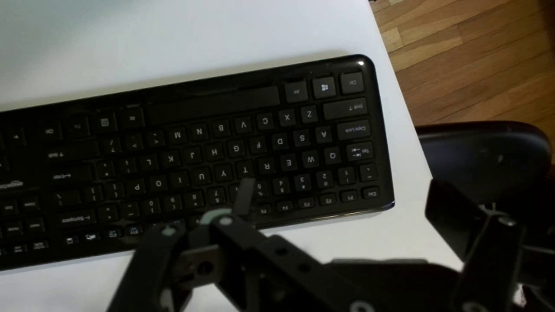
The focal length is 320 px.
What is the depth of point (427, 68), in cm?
97.5
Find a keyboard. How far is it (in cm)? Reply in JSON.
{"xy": [124, 161], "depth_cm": 27.3}
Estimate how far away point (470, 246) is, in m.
0.125
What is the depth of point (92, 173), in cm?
27.4
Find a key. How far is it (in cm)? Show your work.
Position in the image: (72, 219)
Edges: (58, 221), (94, 216)
Span in the image = √((94 − 58)² + (221 − 216)²) = 36 px
Real span ≈ 3.1 cm
Distance = focal length × real span / span in the image = 320 × 3.1 / 36 = 27.6 cm
